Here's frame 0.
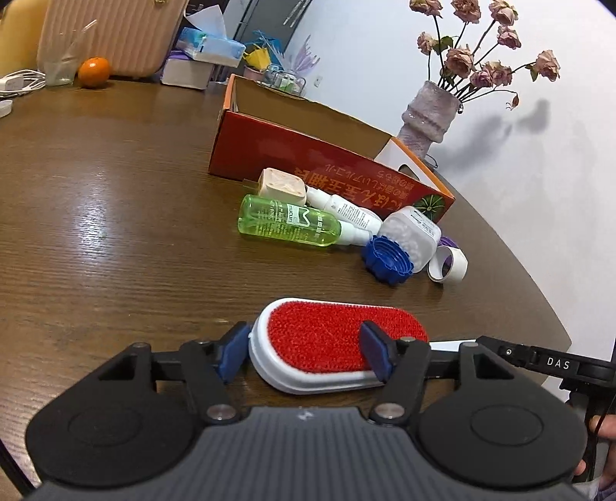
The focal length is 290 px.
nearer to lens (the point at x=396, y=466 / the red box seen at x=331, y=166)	the point at x=396, y=466
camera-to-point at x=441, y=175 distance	86.8 centimeters
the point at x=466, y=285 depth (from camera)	34.6 centimeters
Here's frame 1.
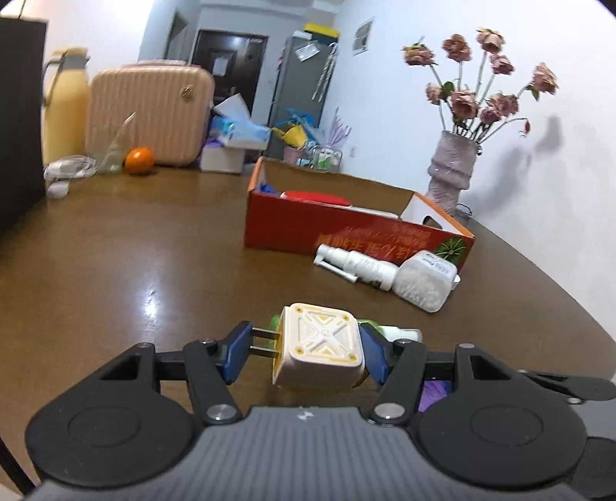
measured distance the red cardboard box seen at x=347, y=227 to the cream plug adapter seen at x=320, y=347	23.3 centimeters
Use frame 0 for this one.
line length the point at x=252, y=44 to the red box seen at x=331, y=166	273.7 centimeters
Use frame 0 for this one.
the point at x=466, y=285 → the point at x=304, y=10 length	311.6 centimeters
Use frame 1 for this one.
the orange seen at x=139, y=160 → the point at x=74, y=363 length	46.5 centimeters
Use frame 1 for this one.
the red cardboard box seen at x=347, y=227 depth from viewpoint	34.2 centimeters
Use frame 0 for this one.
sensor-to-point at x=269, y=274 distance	21.1 centimeters
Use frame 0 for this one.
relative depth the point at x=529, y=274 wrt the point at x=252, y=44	-157.4 centimeters
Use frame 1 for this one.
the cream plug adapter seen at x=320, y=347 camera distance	12.5 centimeters
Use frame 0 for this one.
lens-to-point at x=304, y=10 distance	212.3 centimeters
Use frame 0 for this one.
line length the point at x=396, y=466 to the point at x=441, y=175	98.7 centimeters
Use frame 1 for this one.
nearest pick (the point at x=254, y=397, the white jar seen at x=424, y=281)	the point at x=254, y=397
